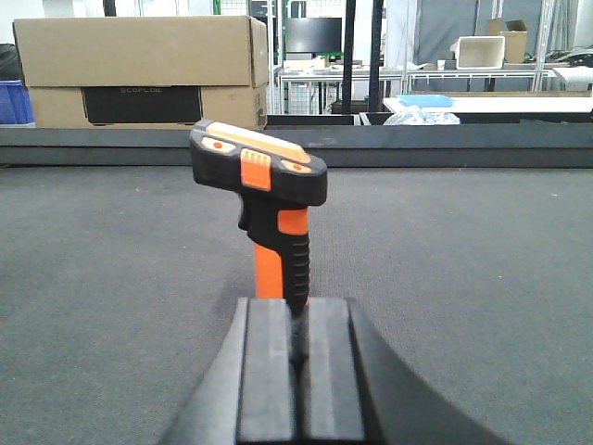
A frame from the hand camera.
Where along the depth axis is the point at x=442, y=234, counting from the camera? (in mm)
It's 604 millimetres away.
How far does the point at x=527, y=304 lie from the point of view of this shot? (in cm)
43.9 centimetres, roughly.
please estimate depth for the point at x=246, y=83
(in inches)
Somewhere near 36.6 inches.
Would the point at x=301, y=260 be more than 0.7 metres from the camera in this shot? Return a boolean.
False
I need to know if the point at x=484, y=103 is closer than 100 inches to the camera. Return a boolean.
True
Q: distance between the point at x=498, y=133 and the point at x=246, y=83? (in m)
Approximately 0.503 metres.
